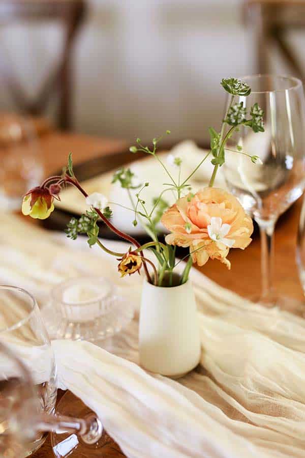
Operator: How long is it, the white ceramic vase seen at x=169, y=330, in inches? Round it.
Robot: It comes to about 3 in.
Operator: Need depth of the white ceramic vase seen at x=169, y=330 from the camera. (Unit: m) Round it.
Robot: The depth is 0.77 m.
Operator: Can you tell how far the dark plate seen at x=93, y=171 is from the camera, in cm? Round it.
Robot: 126 cm from the camera.
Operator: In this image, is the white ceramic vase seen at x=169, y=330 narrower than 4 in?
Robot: Yes
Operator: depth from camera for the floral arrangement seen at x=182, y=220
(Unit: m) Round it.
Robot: It's about 0.70 m away.
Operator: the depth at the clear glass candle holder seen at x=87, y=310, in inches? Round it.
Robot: Its depth is about 34 in.
